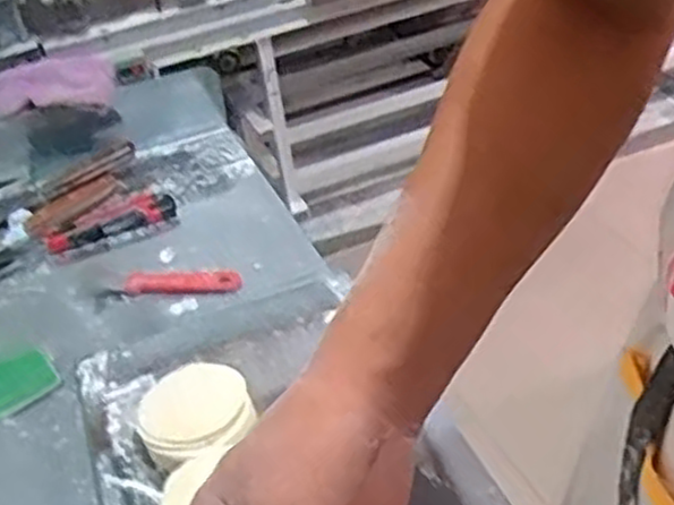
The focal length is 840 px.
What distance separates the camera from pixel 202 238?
964mm

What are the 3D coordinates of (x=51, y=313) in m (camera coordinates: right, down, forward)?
(-0.289, 0.061, 0.855)

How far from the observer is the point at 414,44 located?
2806mm

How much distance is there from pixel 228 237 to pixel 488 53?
1.904 ft

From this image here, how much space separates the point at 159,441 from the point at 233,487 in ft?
0.972

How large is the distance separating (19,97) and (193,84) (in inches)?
9.66

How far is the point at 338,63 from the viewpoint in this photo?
2646 millimetres

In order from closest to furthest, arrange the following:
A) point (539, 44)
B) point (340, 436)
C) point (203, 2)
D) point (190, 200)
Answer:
point (340, 436) < point (539, 44) < point (190, 200) < point (203, 2)

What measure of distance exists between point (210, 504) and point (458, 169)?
0.195m

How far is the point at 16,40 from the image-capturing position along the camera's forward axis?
73.30 inches

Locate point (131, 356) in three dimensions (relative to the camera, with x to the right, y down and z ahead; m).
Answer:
(-0.187, 0.094, 0.769)

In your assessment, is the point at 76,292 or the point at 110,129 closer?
the point at 76,292

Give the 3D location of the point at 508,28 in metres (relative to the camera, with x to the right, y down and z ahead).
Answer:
(0.087, -0.114, 0.427)

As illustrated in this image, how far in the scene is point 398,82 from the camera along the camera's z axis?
9.181 feet

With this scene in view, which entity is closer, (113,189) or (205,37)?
(113,189)

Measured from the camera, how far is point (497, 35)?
42.7 cm

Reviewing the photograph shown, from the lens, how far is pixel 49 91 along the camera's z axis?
104.3 cm

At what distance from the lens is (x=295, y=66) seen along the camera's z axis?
250.9cm

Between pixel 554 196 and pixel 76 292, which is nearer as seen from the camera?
pixel 554 196

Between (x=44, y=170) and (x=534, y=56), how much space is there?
866 mm

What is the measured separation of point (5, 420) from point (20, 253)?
0.829 ft

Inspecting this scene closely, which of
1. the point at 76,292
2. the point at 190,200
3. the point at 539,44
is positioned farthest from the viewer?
the point at 190,200

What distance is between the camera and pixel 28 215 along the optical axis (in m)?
0.976
